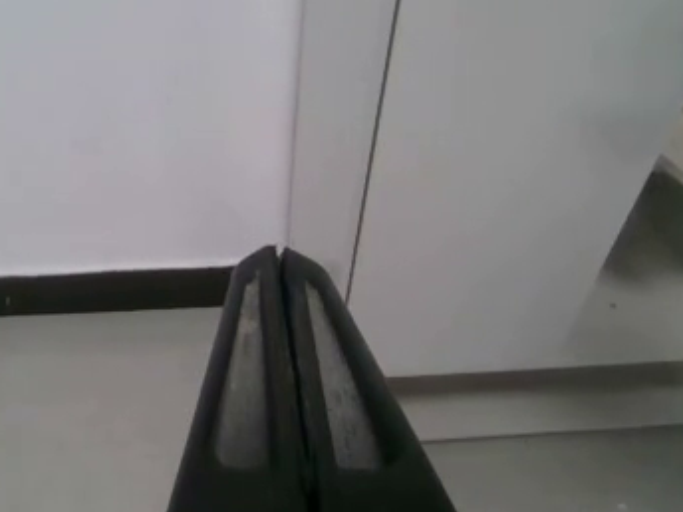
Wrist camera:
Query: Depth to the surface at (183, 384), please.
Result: Roughly 872 mm.
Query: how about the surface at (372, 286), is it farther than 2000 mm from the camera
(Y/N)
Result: N
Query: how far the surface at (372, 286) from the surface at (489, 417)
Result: Approximately 353 mm.
